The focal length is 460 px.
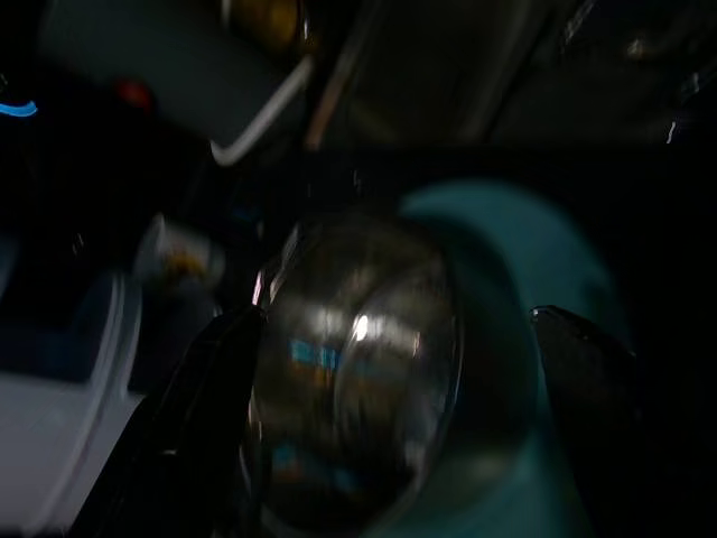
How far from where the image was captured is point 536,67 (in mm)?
571

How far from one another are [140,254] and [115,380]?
20.8 centimetres

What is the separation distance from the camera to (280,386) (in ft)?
0.74

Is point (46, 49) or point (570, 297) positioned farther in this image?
point (46, 49)

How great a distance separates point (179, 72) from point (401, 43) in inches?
10.04

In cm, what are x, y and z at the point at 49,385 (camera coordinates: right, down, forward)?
(-23.1, 9.4, 33.6)

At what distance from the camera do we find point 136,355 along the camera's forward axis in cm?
38.9

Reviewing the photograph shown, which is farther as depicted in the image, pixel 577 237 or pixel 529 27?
pixel 529 27

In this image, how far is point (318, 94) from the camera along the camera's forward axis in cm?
53.0

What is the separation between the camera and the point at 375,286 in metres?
0.22

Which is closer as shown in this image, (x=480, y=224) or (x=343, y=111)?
(x=480, y=224)

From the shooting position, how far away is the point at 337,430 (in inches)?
8.22

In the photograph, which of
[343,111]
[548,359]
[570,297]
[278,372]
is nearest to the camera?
[548,359]

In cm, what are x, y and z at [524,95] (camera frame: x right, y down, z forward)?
(19.8, -19.8, 56.4)

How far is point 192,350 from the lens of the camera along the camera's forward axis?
0.280 ft

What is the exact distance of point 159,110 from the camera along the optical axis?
442mm

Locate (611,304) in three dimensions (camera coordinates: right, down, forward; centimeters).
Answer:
(9.5, 1.8, 17.6)

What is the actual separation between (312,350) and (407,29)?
0.45 meters

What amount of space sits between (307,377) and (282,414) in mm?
21

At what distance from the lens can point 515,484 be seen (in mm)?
175

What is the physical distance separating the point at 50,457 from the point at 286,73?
419 mm

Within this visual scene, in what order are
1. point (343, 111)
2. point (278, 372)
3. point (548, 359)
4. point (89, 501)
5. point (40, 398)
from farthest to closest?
point (343, 111) > point (40, 398) > point (278, 372) > point (548, 359) > point (89, 501)

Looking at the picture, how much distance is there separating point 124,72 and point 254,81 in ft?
0.40
